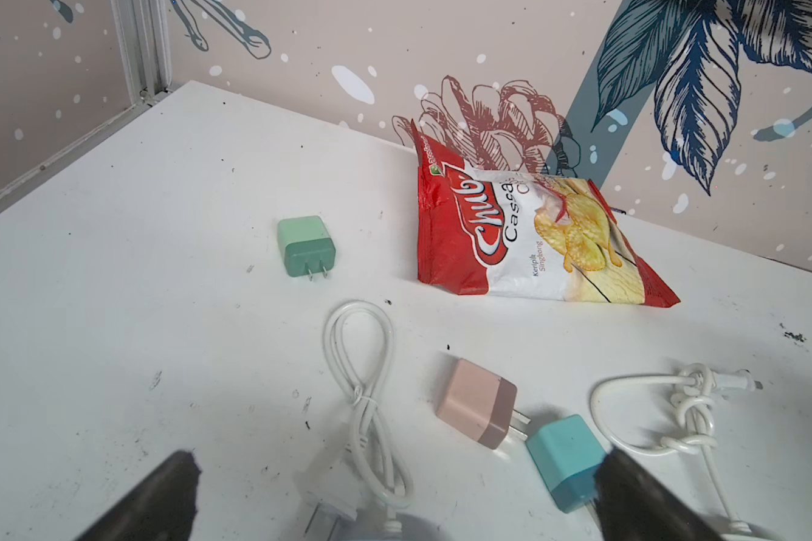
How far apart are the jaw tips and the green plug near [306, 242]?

Roughly 0.268 m.

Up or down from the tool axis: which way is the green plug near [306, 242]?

Down.

